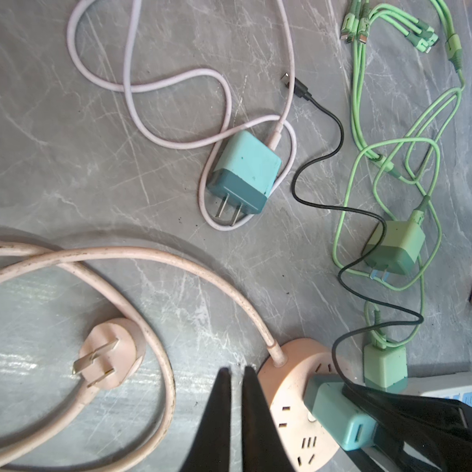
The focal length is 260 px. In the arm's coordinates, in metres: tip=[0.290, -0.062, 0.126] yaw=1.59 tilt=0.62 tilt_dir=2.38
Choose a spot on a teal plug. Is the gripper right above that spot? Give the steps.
Teal plug: at (245, 172)
Spot straight below the gripper: (170, 297)
Offset right in the picture ≈ 0.047 m
Offset up in the picture ≈ 0.085 m
Picture right, in the arm's axes = (cos(yaw), sin(yaw)) = (cos(1.59), sin(1.59)) = (-0.019, 1.000)
Picture up, in the arm's axes = (-sin(yaw), cos(yaw)) = (-1.000, -0.019)
Move = offset right * picture right + offset up * picture up = 0.047 * (-0.019, 1.000) + 0.085 * (-1.000, -0.019) = (-0.086, 0.045) m
New position = tip + move = (0.290, -0.062) + (-0.086, 0.045) = (0.204, -0.017) m
Distance to move = sqrt((-0.086)^2 + 0.045^2) = 0.097 m
Lined up (within 0.02 m)? 0.097 >= 0.02, so no
